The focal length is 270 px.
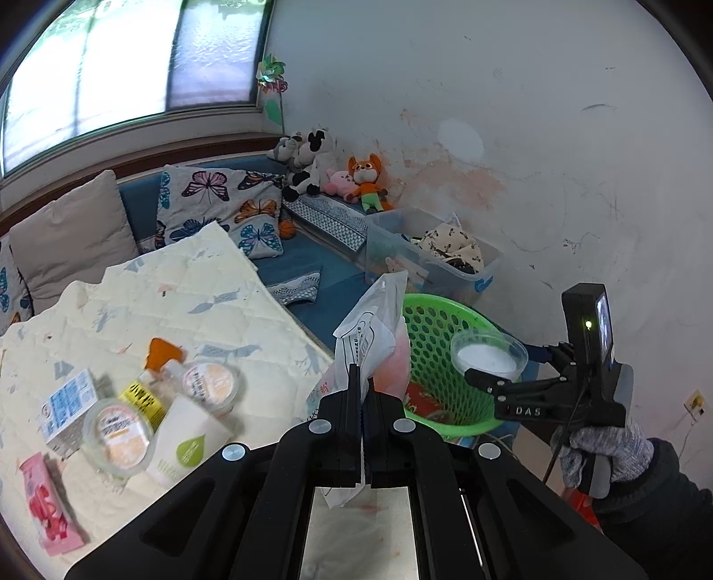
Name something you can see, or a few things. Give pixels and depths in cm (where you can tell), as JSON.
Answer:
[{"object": "white tube", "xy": [183, 442], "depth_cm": 17.3}, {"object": "quilt", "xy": [187, 295], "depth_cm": 39.7}, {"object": "pink wrapper", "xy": [47, 504]}, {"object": "green basket", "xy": [446, 339]}, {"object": "cup", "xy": [489, 355], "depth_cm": 29.4}, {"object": "clear plastic bag", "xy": [372, 330]}]

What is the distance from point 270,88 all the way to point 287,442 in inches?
62.53

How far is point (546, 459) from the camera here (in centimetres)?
88.2

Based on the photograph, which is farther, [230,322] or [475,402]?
[475,402]

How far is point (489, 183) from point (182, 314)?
97.3 centimetres

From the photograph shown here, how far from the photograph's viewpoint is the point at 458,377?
1.659ft

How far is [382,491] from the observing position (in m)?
0.225

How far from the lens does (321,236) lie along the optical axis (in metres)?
1.213

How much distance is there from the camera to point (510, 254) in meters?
0.859

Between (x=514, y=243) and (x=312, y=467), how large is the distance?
38.99 inches

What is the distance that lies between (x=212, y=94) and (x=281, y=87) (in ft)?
2.433

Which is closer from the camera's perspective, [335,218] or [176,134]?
[335,218]

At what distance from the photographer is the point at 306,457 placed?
0.215 ft

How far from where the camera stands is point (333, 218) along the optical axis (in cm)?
113.8

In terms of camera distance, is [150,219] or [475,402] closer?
[475,402]

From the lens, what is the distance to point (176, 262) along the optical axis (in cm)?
44.7

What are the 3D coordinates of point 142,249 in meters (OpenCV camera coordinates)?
(-0.923, -0.235, 0.905)

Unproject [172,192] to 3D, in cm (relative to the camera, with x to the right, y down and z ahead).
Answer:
(-75.9, -45.8, 88.5)
